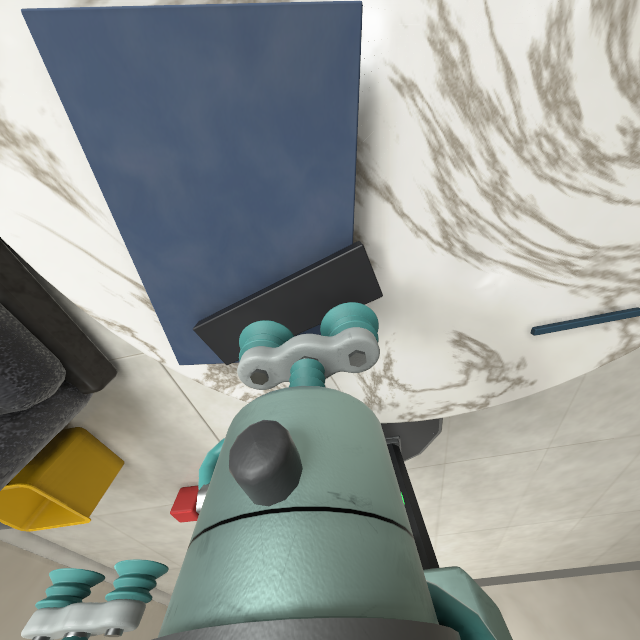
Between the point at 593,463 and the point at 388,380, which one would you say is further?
the point at 593,463

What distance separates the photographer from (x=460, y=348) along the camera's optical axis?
34.7 cm

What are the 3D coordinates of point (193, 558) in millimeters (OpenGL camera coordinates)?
(-23, -43, -42)

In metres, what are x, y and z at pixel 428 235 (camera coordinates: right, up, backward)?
(0.122, 0.095, -0.262)

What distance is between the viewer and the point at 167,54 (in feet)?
0.524

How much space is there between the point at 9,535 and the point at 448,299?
10.078 ft

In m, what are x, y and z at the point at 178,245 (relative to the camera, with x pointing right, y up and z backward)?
(-0.136, 0.072, -0.224)

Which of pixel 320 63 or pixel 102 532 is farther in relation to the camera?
pixel 102 532

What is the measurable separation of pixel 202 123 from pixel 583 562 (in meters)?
4.847

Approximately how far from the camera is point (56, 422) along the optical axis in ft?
2.534

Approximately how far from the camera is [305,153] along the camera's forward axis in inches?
7.51

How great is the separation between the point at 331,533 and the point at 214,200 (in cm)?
23.9

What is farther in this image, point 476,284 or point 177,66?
point 476,284

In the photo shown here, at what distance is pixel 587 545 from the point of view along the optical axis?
2.315 meters

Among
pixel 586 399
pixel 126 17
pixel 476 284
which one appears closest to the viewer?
pixel 126 17

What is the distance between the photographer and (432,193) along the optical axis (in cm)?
24.0

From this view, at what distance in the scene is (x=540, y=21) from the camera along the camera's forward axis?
0.596ft

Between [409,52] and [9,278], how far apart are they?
1099 millimetres

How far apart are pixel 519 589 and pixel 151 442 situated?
468.6 cm

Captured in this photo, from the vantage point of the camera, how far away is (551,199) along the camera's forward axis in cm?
24.7

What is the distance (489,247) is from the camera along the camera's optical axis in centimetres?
27.1

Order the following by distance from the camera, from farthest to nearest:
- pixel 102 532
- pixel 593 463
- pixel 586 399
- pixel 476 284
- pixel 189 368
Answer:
pixel 102 532, pixel 593 463, pixel 586 399, pixel 189 368, pixel 476 284

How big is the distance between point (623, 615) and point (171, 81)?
5.550 meters
